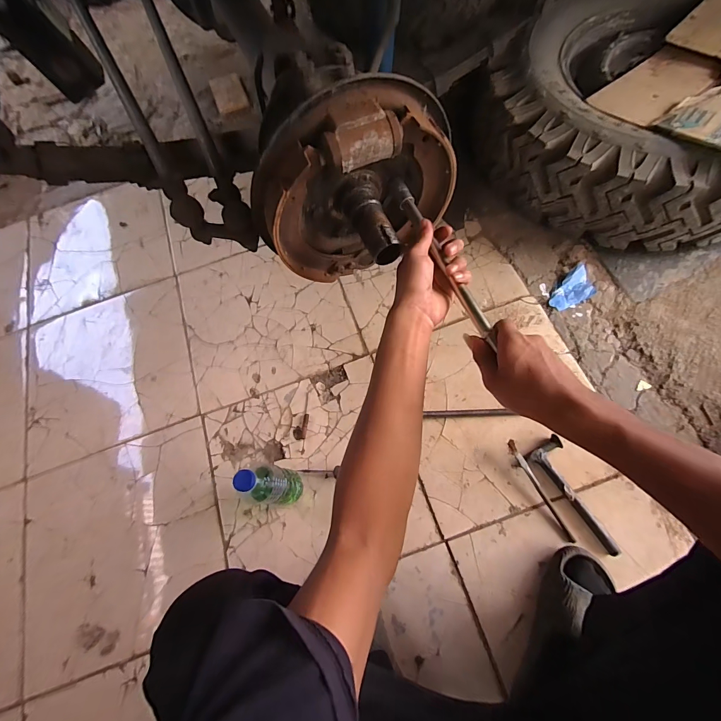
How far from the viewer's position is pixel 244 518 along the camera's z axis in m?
0.686

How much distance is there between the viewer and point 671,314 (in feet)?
2.431

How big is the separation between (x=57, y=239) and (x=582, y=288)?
136.1cm

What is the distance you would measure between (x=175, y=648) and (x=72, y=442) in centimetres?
67.3

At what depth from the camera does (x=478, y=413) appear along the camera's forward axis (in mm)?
704

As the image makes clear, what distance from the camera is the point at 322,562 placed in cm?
32.2

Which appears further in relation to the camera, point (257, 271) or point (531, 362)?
point (257, 271)

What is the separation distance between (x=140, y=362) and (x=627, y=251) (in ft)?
3.741

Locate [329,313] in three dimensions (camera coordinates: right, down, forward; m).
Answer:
(-0.074, -0.111, 0.833)

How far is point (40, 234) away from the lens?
38.36 inches

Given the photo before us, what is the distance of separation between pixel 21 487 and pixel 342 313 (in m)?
0.747

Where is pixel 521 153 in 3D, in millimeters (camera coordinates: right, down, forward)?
(345, -442, 757)

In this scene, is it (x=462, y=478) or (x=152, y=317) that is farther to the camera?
(x=152, y=317)

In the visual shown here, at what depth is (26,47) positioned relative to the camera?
39.3 centimetres

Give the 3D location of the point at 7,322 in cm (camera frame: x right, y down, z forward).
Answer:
(-88.2, -9.4, 88.4)

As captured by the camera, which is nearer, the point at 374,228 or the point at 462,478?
the point at 374,228

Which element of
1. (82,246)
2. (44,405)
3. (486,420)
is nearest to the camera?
(486,420)

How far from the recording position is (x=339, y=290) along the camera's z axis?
33.33 inches

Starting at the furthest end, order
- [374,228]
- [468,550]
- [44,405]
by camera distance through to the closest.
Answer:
[44,405] > [468,550] > [374,228]

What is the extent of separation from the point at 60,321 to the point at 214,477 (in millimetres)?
574

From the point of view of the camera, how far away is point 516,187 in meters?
0.810

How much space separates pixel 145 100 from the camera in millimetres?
1148

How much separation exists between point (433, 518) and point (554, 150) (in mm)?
758
